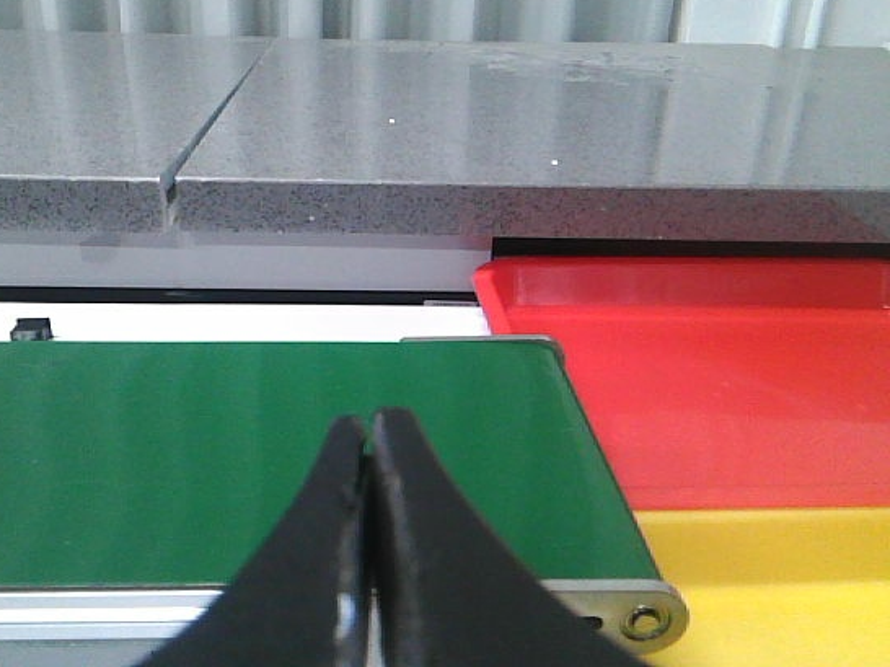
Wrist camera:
Q1. Someone wants to drag the belt at 175,455 to the red tray at 711,375. Do they drag it right or left in the picture?
1. right 2. left
A1. 1.

Q2. The yellow tray at 776,578: which way does the belt at 175,455 have to move to get there, right or left?
1. left 2. right
A2. 2.

Q3. Does moving the red tray at 711,375 to where the yellow tray at 776,578 is mean moving it farther from the camera or closer to the camera?
1. farther 2. closer
A3. 2.

